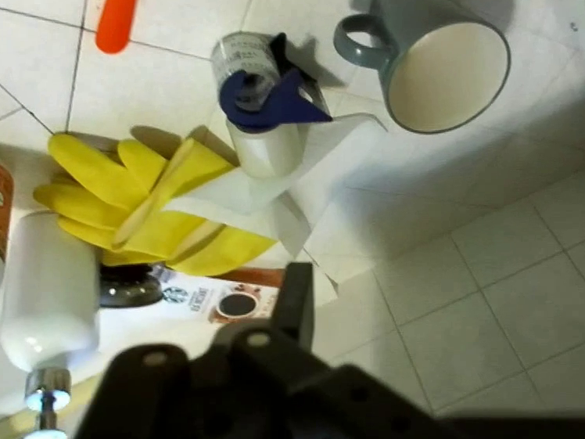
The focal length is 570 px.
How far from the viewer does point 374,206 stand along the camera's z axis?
64.9cm

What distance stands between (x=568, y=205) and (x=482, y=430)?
0.656 metres

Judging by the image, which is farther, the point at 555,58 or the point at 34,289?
the point at 555,58

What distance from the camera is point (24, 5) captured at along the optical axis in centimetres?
41.3

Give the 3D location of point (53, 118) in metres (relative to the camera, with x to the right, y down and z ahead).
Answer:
(-0.187, -0.080, 0.480)

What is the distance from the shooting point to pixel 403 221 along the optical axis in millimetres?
680

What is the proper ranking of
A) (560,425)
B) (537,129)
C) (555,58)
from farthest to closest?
(537,129) > (555,58) > (560,425)

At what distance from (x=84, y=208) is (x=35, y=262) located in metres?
0.059

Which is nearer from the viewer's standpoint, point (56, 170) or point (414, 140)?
point (56, 170)

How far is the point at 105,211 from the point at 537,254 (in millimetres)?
470

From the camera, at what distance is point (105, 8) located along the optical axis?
42.0 cm

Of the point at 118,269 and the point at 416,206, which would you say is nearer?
the point at 118,269

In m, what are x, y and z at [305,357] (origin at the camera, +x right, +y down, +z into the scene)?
(0.003, 0.026, 0.110)

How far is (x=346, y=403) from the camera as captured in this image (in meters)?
0.088

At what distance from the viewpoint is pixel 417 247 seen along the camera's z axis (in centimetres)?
72.4

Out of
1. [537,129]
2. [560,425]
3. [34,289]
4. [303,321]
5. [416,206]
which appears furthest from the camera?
[416,206]

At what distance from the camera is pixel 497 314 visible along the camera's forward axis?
632 mm

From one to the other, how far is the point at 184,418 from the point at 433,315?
59.0cm

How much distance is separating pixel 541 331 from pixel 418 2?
1.262ft

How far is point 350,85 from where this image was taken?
1.700 ft

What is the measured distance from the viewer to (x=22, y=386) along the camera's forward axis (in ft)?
2.588

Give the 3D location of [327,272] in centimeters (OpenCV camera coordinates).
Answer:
(4.5, 6.7, 72.0)

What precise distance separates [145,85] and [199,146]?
0.065 m
